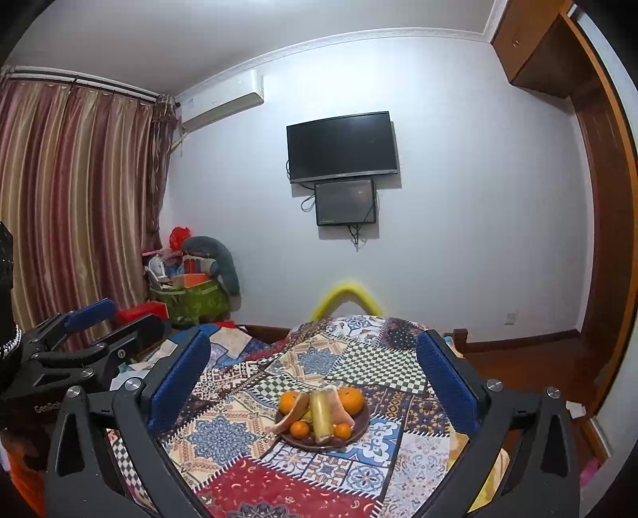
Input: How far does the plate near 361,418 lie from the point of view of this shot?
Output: 0.417 m.
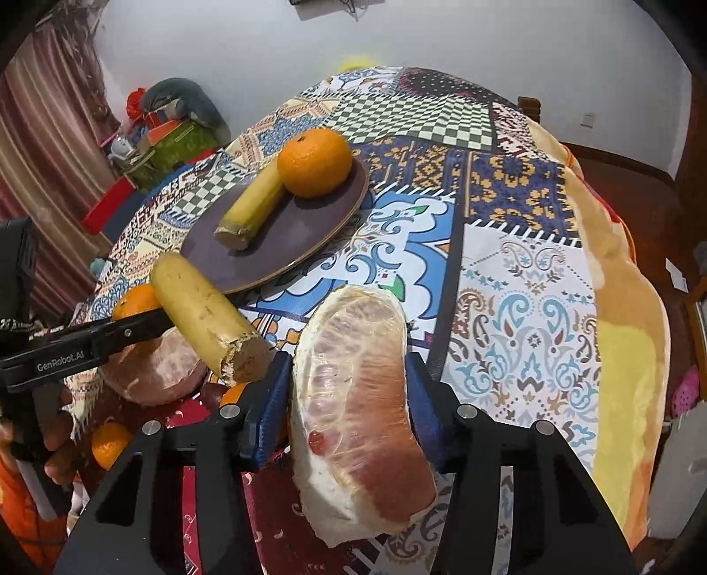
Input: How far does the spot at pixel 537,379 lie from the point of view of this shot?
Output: 0.112 m.
